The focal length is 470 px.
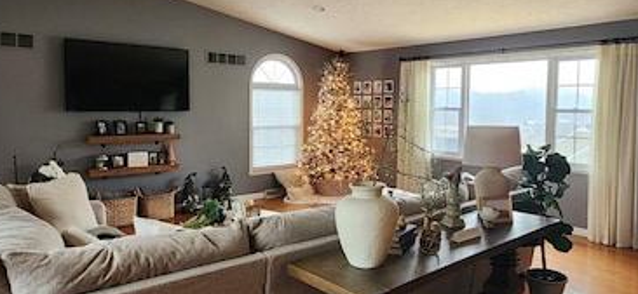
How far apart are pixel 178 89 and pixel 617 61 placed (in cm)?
496

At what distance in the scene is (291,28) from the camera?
21.5ft

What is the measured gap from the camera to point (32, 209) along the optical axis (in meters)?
3.51

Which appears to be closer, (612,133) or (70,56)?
(612,133)

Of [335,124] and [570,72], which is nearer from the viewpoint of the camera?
[570,72]

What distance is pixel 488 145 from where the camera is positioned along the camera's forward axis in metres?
2.59

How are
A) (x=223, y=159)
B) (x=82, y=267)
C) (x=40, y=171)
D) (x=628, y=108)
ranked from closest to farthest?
(x=82, y=267), (x=628, y=108), (x=40, y=171), (x=223, y=159)

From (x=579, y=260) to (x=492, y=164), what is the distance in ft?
7.25

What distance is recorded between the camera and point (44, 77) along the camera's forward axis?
17.2 feet

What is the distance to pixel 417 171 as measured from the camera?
657 cm

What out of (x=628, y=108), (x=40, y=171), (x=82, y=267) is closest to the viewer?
(x=82, y=267)

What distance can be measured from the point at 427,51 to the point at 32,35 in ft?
15.1

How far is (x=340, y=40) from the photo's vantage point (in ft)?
22.5

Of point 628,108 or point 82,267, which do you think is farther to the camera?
point 628,108

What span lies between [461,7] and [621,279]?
2870 mm

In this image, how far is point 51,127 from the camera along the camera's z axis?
17.5ft

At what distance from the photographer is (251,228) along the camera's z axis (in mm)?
2125

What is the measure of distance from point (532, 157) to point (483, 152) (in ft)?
2.42

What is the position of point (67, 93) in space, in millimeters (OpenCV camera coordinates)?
(-2672, -595, 5330)

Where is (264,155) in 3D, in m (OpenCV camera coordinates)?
(-0.77, 0.12, 7.04)

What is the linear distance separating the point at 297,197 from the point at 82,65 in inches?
123

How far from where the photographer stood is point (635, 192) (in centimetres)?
427

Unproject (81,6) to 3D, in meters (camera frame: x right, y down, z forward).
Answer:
(-2.56, -1.55, 5.33)
